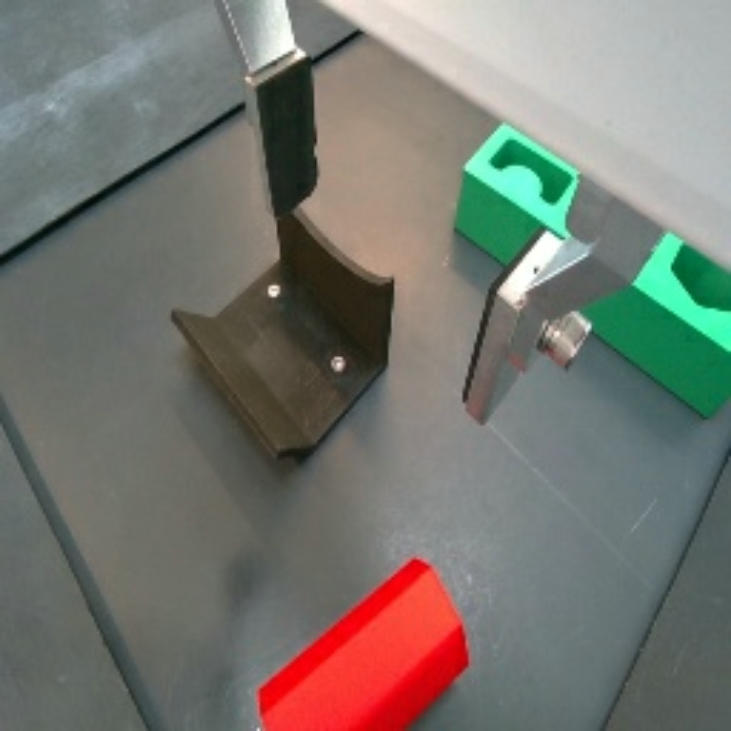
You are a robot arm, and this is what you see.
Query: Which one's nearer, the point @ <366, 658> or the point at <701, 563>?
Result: the point @ <366, 658>
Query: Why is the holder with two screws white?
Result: It isn't white; the holder with the two screws is black.
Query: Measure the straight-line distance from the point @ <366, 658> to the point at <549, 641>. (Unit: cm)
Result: 11.8 cm
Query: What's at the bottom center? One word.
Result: Block
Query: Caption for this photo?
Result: A robot gripper hovers over a gray surface with a black holder, green blocks and a red object.
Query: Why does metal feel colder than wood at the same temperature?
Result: Metal conducts heat away from your skin faster than wood does.
